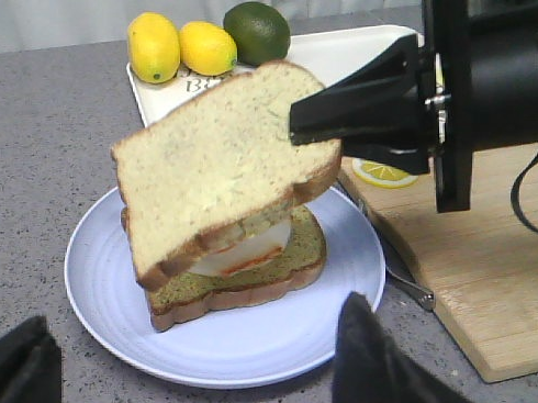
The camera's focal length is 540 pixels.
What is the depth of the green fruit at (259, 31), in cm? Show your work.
True size: about 6.0 cm
Endpoints: (236, 42), (284, 20)
Size in pixels = sqrt((284 - 236)^2 + (42 - 20)^2) = 53 px
Distance = focal length * true size / size in pixels = 540 * 6.0 / 53 = 61.1 cm
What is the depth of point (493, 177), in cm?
46.4
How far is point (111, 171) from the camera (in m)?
0.510
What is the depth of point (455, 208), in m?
0.300
